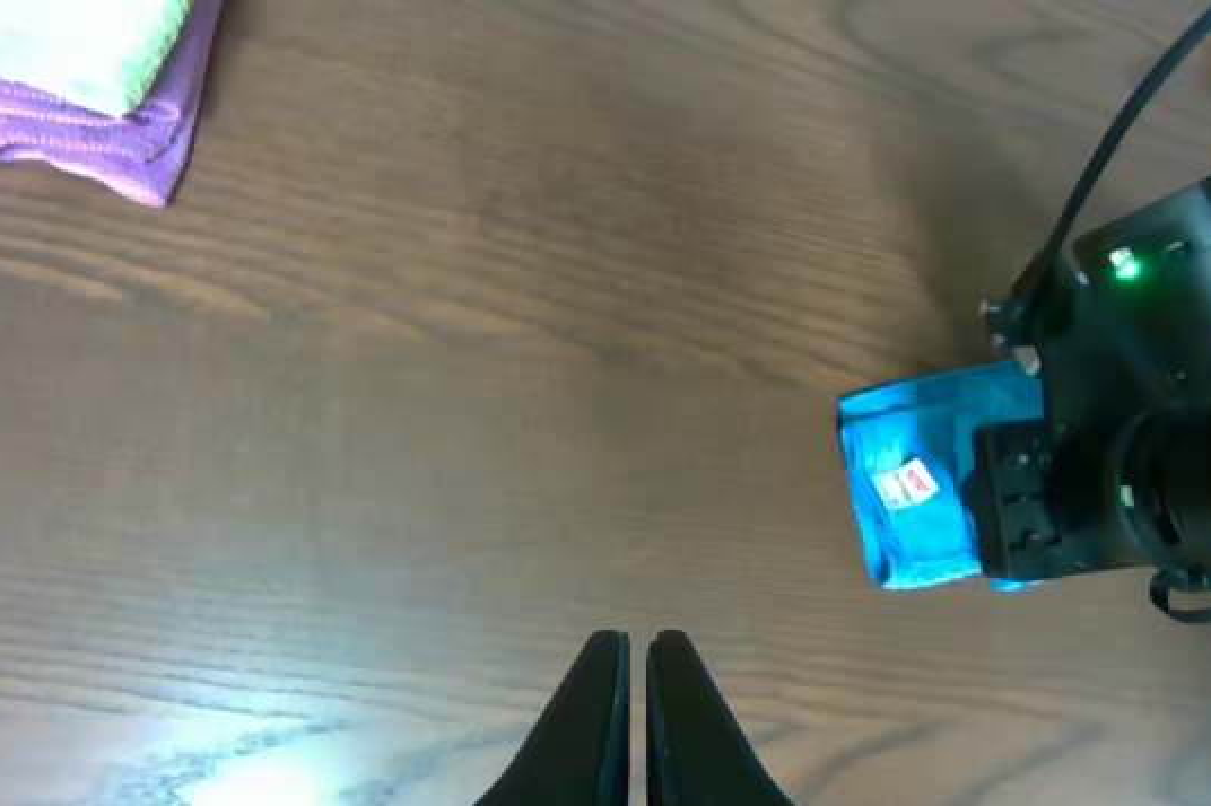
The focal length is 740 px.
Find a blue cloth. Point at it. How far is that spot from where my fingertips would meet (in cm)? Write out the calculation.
Where the fingertips would meet: pixel (626, 666), depth ≈ 9.5 cm
Blue cloth: pixel (911, 418), depth ≈ 40.0 cm
Forward = object depth - fingertip depth = 40.0 - 9.5 = 30.5 cm
Right of the fingertips ≈ 15.3 cm
Down from the fingertips ≈ -2.7 cm
Total distance = √(forward² + right² + down²) = √(30.5² + 15.3² + (-2.7)²) = 34.2 cm
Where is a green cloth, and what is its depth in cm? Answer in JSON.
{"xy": [82, 48], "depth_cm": 29.5}
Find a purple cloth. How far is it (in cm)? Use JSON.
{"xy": [23, 125], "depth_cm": 31.0}
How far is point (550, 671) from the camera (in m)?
0.357
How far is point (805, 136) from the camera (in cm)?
44.6
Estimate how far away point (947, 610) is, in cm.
41.9
